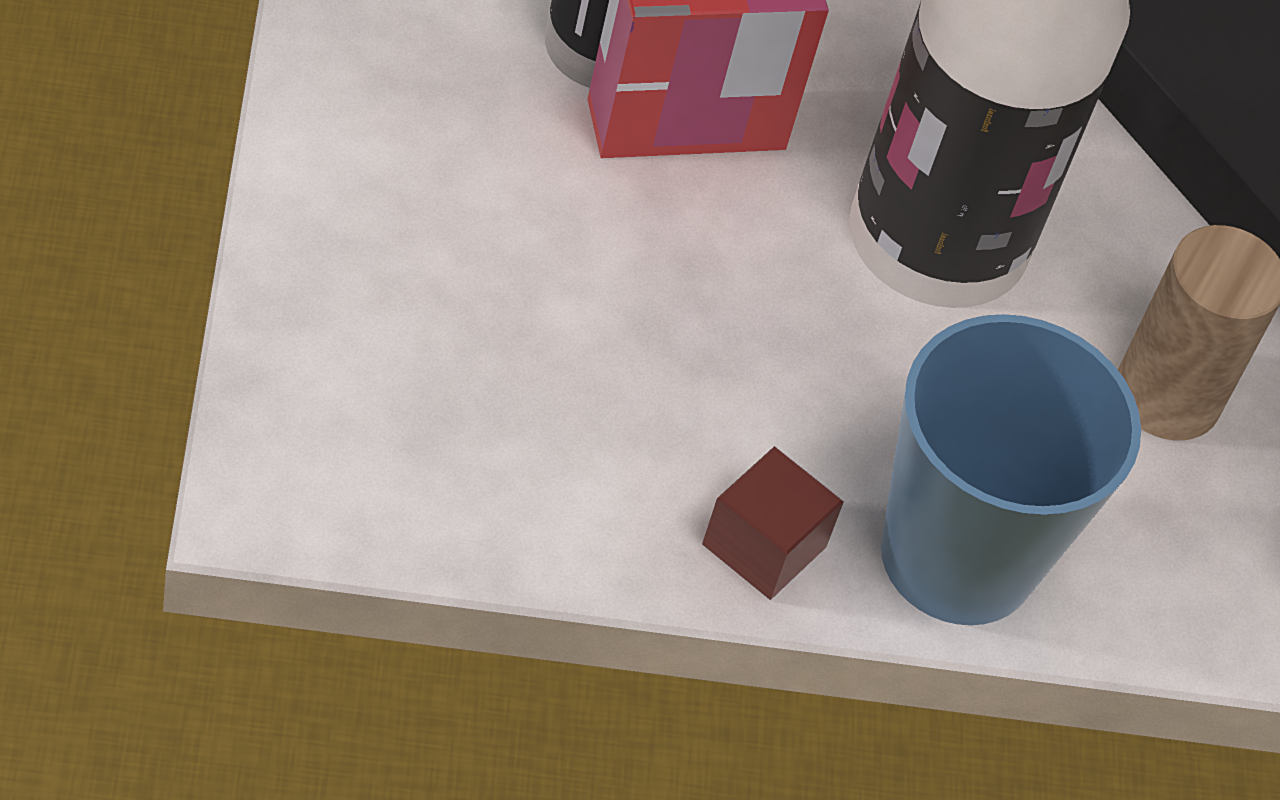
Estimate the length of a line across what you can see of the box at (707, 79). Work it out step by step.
Physical span ≈ 7.7 cm
Opposite edges: (592, 79), (807, 79)
Apparent span = 807 - 592 = 215 px
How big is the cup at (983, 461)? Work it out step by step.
Physical span ≈ 10.4 cm
Opposite edges: (889, 577), (1084, 340)
Apparent span = √((1084 - 889)² + (577 - 340)²) = 307 px
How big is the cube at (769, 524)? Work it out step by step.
Physical span ≈ 4.1 cm
Opposite edges: (733, 569), (810, 475)
Apparent span = √((810 - 733)² + (569 - 475)²) = 122 px
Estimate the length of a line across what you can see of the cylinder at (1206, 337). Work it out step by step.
Physical span ≈ 3.9 cm
Opposite edges: (1147, 308), (1250, 358)
Apparent span = √((1250 - 1147)² + (358 - 308)²) = 114 px
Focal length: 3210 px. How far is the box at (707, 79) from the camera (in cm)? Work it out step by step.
Depth = focal length × physical span / apparent span = 3210 × 7.7 / 215 = 115.0 cm
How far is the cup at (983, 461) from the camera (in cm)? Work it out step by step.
Depth = focal length × physical span / apparent span = 3210 × 10.4 / 307 = 108.7 cm
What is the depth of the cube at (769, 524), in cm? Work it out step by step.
Depth = focal length × physical span / apparent span = 3210 × 4.1 / 122 = 107.9 cm
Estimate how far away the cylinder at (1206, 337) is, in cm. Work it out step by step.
Depth = focal length × physical span / apparent span = 3210 × 3.9 / 114 = 109.8 cm
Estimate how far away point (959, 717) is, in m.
1.84
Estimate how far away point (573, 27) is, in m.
1.16
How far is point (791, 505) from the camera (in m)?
1.05
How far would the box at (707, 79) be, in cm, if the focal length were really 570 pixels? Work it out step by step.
Depth = focal length × physical span / apparent span = 570 × 7.7 / 215 = 20.4 cm
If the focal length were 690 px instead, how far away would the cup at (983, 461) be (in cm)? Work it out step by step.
Depth = focal length × physical span / apparent span = 690 × 10.4 / 307 = 23.4 cm
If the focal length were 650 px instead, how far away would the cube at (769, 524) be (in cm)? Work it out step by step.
Depth = focal length × physical span / apparent span = 650 × 4.1 / 122 = 21.8 cm
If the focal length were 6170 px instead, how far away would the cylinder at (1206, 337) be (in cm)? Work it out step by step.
Depth = focal length × physical span / apparent span = 6170 × 3.9 / 114 = 211.1 cm
